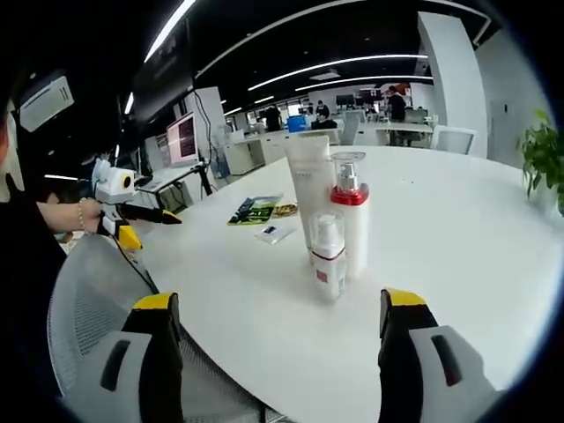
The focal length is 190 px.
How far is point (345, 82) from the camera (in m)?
4.320
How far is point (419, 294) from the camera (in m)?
0.175
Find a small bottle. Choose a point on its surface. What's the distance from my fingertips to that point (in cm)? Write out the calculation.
Where the fingertips would meet: at (294, 288), depth: about 12.8 cm
Small bottle: at (326, 225), depth: about 16.6 cm
Forward = object depth - fingertip depth = 16.6 - 12.8 = 3.8 cm
Right of the fingertips: about 3.2 cm
Down from the fingertips: about -4.3 cm
Distance = sqrt(forward^2 + right^2 + down^2) = sqrt(3.8^2 + 3.2^2 + (-4.3)^2) = 6.6 cm
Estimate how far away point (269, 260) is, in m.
0.316
